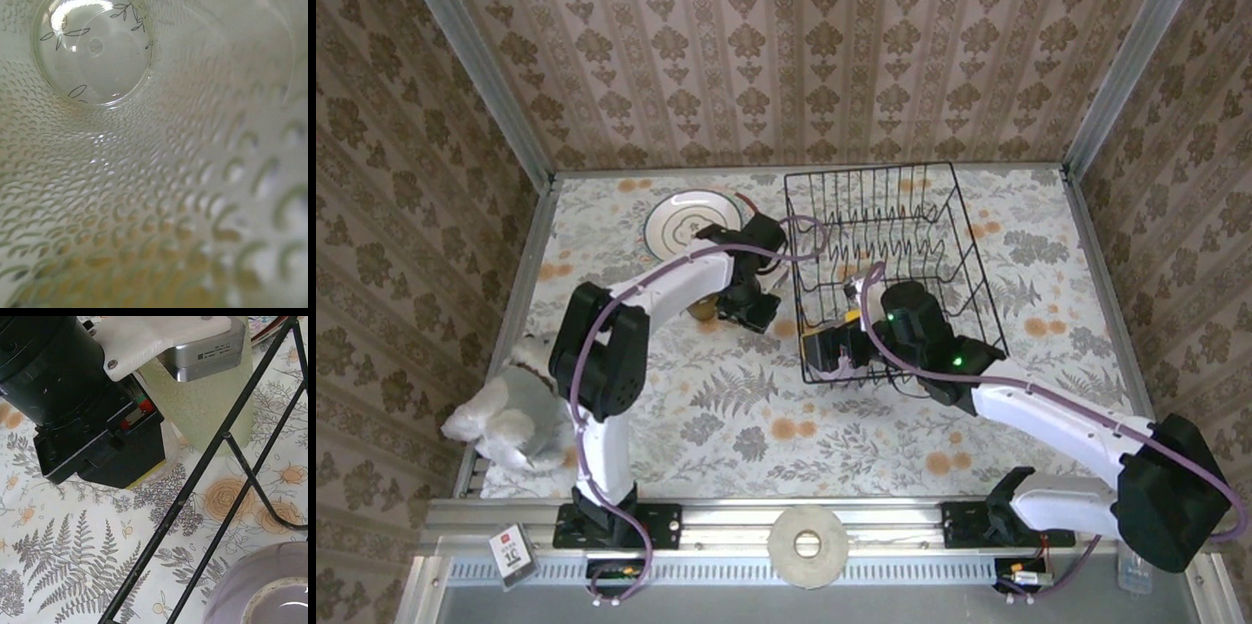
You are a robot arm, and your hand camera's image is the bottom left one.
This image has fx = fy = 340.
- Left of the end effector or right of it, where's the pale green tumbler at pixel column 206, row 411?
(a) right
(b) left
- (a)
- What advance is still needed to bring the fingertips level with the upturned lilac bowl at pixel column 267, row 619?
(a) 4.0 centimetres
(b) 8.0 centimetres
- (a)
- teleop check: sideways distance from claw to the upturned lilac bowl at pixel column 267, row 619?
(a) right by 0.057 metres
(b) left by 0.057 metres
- (a)
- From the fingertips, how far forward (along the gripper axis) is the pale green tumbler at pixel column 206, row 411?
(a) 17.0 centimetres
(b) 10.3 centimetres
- (a)
